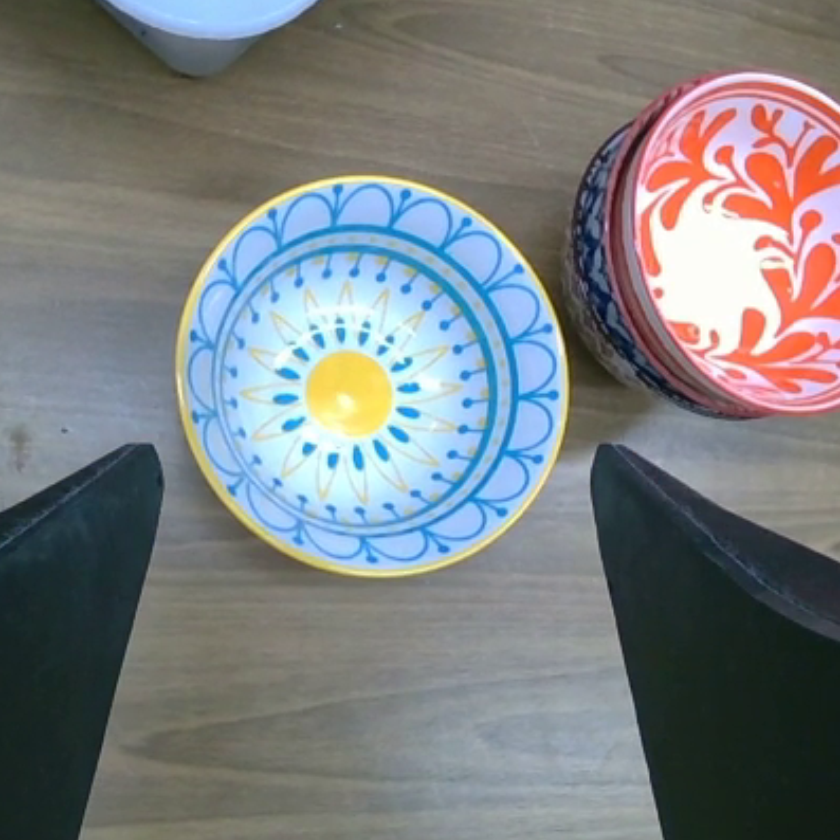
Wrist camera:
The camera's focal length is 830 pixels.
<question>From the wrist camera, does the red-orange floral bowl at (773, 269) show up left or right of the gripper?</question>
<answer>Right!</answer>
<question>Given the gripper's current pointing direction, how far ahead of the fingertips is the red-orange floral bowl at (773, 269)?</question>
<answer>Roughly 14.6 centimeters.</answer>
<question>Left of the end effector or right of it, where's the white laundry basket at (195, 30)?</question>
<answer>Confirmed: left.</answer>
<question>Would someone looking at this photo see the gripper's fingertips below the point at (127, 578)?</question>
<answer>No.</answer>
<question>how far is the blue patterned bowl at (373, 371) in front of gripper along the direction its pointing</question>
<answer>Approx. 10.3 centimeters.</answer>
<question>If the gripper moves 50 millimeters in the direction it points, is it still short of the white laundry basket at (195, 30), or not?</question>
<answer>Yes</answer>
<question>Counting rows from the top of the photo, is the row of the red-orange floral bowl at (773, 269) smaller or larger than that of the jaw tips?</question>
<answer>The row number is smaller for the red-orange floral bowl at (773, 269).</answer>
